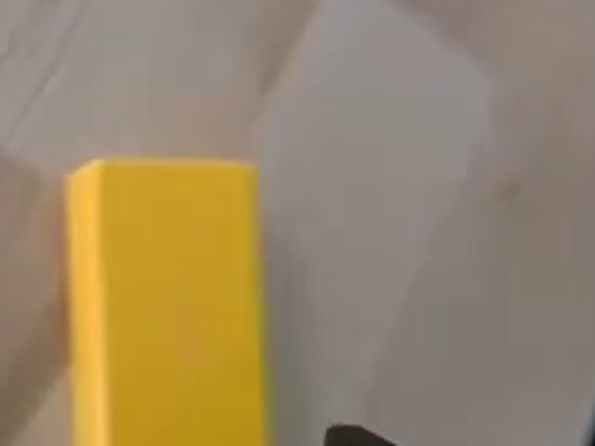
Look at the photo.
Prompt: Is the spot at (468, 356) located more distant from the camera compared to the spot at (113, 123)? Format: JSON
Response: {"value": true}

Prompt: Report the depth value at the spot at (559, 189). (Unit: centimetres) Format: JSON
Response: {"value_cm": 20.4}

Prompt: Please tell me the depth of the spot at (460, 272) as seen from the camera. (Unit: centimetres) Format: JSON
Response: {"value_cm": 18.7}

Prompt: How far does the spot at (95, 374) lie from the point of view of this shot? (Unit: centimetres) Format: JSON
Response: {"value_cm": 12.3}

Prompt: Which one is less deep in the scene, the spot at (544, 259) or the spot at (137, 436)? Format: JSON
Response: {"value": "spot at (137, 436)"}

Prompt: Any idea how far the spot at (559, 189) is from the spot at (113, 123)? (Unit: centimetres) Format: JSON
Response: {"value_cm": 10.3}

Prompt: Tell me the distance between the spot at (137, 436) and the spot at (460, 272). (Unit: centimetres) Format: JSON
Response: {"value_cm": 8.7}

